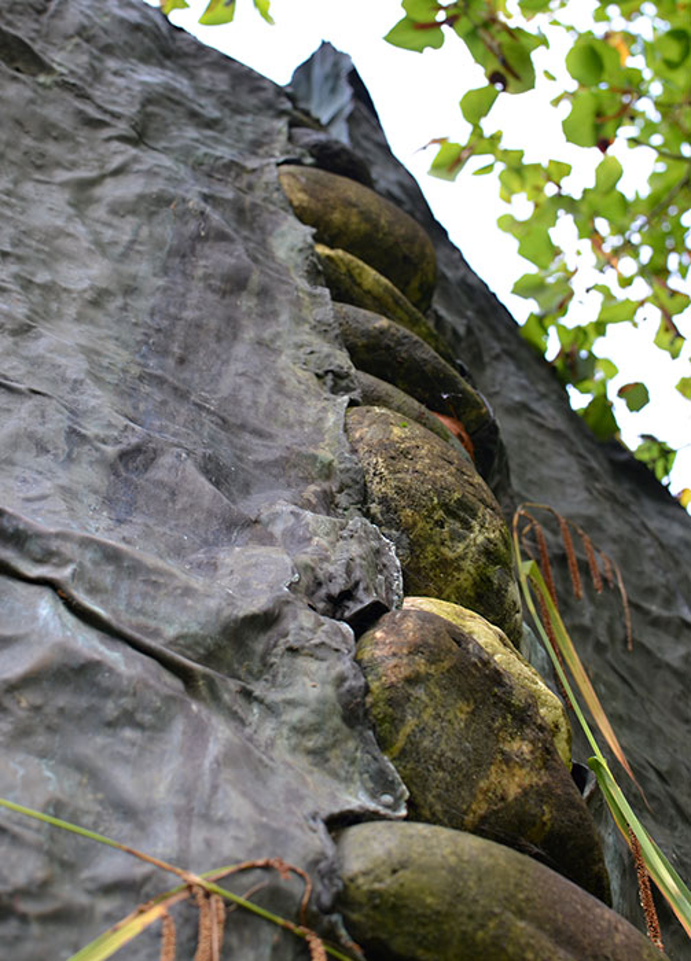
Question: Do you know how wide the hanging dried stem at (646, 894) is, in centimeters? Use a full sentence.
Answer: The width across the hanging dried stem at (646, 894) works out to 0.8 cm.

Question: Tell me the distance between the camera and the thin green grass blade at (577, 667). Use centimeters. Use a full sentence.
Answer: Seen from the camera, the thin green grass blade at (577, 667) lies at a depth of 114.4 cm.

Question: Say how far the thin green grass blade at (577, 667) is from the hanging dried stem at (646, 894). Use centimeters. Use a full sentence.
Answer: The hanging dried stem at (646, 894) lies at a distance from the thin green grass blade at (577, 667) of about 25.1 cm.

